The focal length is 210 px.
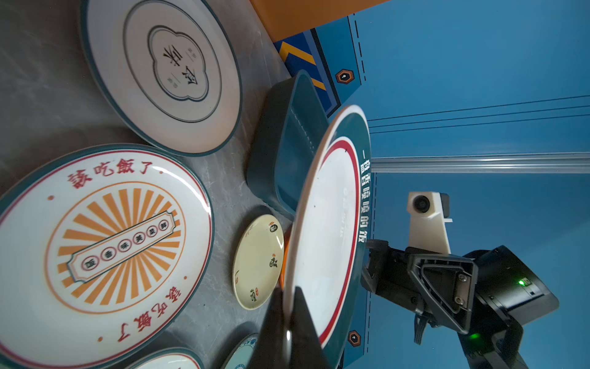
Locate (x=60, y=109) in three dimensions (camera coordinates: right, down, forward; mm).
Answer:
(-176, -52, 160)

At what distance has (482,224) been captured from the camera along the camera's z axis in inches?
26.19

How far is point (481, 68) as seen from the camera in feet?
1.396

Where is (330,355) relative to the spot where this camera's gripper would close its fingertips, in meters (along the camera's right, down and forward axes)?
(0.034, 0.077, 0.068)

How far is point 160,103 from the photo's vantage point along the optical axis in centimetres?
22.3

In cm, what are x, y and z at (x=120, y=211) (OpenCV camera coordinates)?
(-15.6, 2.6, 19.4)

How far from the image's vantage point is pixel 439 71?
0.446 m

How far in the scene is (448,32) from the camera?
0.373 m

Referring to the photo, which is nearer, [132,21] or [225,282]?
[132,21]

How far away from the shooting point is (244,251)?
1.139 feet

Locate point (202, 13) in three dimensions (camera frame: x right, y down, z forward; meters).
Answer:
(-0.107, -0.197, 0.259)

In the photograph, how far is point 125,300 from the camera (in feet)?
0.654

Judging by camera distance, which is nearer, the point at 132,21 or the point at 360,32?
the point at 132,21

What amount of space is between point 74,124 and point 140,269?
13.6 cm

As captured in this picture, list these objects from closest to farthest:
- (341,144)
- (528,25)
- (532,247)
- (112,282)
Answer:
(341,144) → (112,282) → (528,25) → (532,247)

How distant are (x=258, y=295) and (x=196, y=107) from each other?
310mm

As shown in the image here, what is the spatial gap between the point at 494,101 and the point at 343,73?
0.367m

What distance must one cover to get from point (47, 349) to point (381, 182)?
2.989 feet

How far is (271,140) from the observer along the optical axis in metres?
0.325

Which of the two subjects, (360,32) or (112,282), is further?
(360,32)

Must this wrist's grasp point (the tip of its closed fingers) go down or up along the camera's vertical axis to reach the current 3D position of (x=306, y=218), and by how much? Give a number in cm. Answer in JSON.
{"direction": "up", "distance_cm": 3.7}

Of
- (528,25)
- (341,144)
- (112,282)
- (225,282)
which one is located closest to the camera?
(341,144)

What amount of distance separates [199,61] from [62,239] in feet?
0.722

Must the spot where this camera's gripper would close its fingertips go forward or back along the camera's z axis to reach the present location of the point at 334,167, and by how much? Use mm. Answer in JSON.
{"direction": "forward", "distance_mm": 58}

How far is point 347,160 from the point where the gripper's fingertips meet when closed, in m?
0.108

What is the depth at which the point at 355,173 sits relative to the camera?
0.181m

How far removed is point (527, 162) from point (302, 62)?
764 mm
